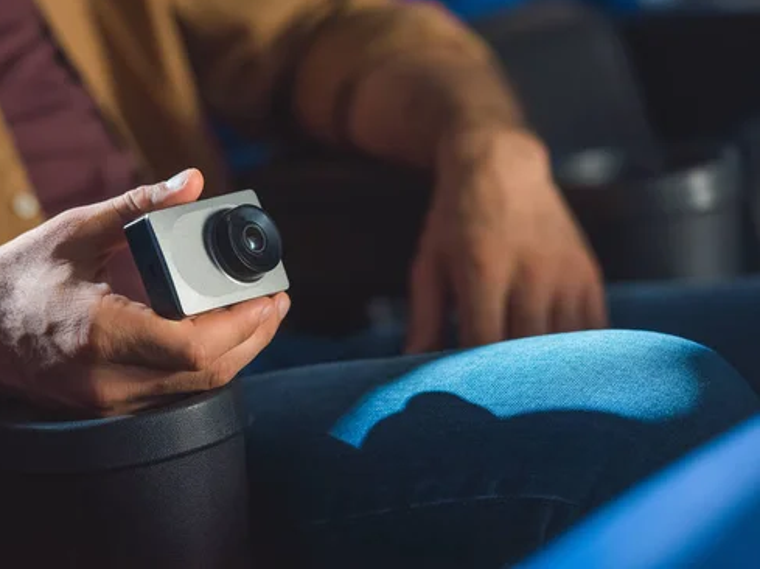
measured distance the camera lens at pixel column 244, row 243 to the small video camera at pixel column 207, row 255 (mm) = 22
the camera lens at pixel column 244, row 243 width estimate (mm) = 32
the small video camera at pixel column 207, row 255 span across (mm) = 67
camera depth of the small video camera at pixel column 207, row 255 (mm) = 946
